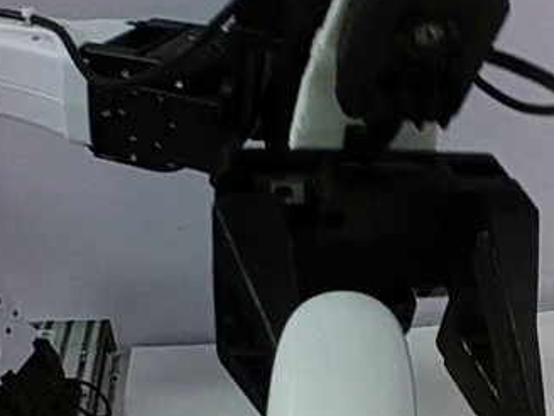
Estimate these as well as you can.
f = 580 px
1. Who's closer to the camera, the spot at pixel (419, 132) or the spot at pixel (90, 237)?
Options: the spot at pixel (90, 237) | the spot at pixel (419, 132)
the spot at pixel (419, 132)
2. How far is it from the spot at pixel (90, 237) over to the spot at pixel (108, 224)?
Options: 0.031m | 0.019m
0.031m
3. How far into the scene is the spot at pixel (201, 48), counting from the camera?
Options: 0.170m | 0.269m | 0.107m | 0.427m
0.269m
